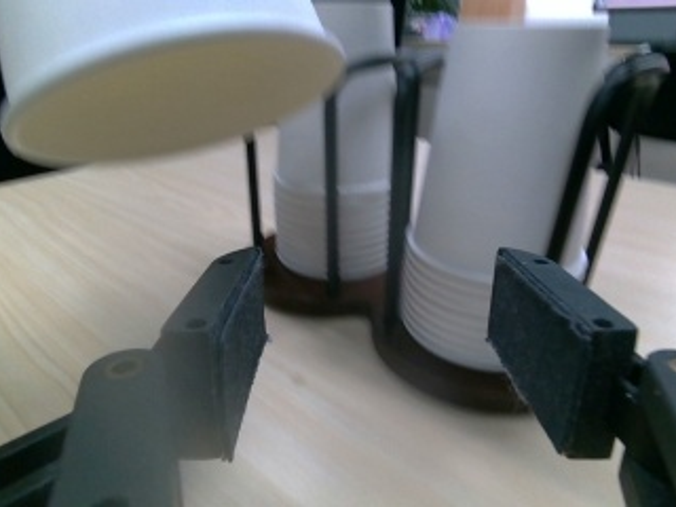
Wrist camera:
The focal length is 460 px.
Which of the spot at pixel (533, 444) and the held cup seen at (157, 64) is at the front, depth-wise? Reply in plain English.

I'd say the held cup seen at (157, 64).

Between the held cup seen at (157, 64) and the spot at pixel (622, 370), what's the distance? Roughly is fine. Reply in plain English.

Around 10 cm.

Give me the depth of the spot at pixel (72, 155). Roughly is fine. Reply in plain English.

Depth: 12 cm.

